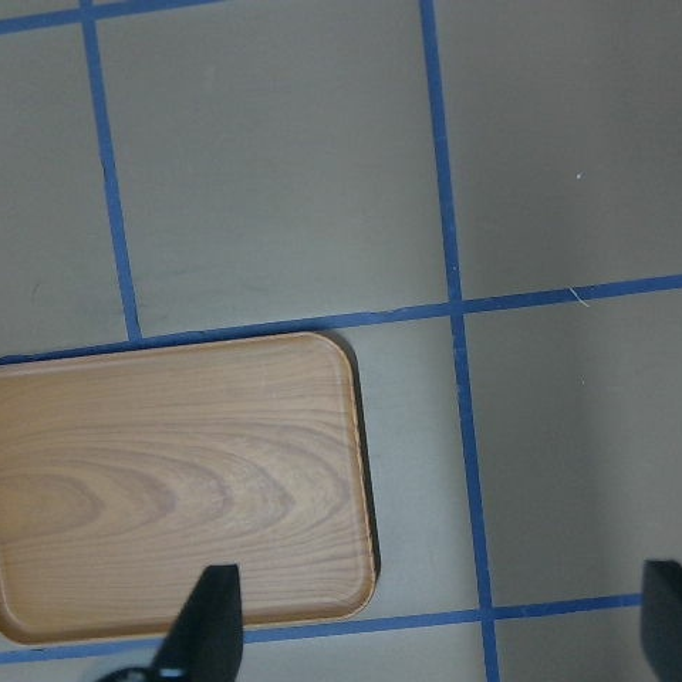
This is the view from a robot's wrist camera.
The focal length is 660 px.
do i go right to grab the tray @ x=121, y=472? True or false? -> False.
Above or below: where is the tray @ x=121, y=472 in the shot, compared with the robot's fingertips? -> Above.
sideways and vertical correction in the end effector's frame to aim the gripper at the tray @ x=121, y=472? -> 23.0 centimetres left and 8.9 centimetres down.
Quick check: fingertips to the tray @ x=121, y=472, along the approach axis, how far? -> 36.6 centimetres.
